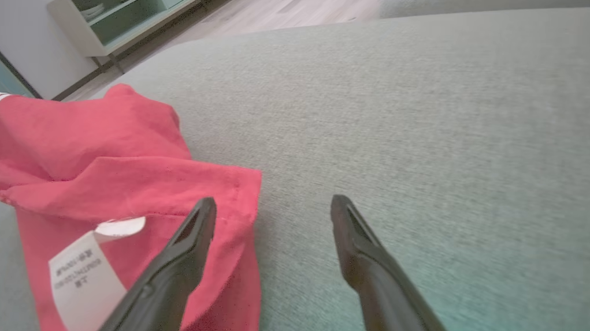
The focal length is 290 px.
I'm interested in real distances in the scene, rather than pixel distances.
(1) What is the Euclidean distance between the point at (400, 285) and the point at (394, 231)? Round it.
Solution: 3 inches.
(2) So how far away from us is the point at (82, 247) in this picture? Round it.
Solution: 4 inches.
(3) Tell me how far it is between the point at (333, 136) and the point at (82, 247). Round it.
Solution: 6 inches.
(4) What is the direct line distance between the point at (413, 267) and the point at (129, 22)? Round it.
Solution: 91 inches.
